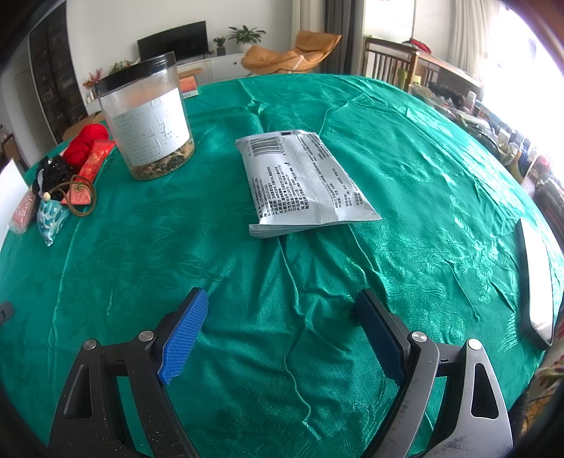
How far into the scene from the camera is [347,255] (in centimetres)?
13.1

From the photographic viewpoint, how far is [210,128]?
0.245 meters

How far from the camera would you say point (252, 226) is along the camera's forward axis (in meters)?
0.130

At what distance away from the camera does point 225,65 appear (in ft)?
6.383

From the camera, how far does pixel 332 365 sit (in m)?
0.092

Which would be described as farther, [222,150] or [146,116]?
[222,150]

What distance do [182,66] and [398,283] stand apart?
9.298ft

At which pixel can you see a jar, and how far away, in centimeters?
(148, 120), 14.4 centimeters

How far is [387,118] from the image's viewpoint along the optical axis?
0.906ft

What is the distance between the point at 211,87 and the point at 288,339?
51.6 centimetres

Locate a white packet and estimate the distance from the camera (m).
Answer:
[299, 176], 0.149 m

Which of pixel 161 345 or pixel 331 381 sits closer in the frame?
pixel 161 345

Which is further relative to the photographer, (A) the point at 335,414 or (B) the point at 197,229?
(B) the point at 197,229

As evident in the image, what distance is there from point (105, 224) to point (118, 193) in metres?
0.042

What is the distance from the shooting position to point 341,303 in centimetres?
11.2

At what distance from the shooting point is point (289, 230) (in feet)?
0.434

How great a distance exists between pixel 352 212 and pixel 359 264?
1.31 inches

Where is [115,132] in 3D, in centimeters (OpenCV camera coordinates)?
(-15.3, -9.4, 14.4)

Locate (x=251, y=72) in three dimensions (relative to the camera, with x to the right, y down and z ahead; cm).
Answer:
(-24.0, -140.5, 150.5)
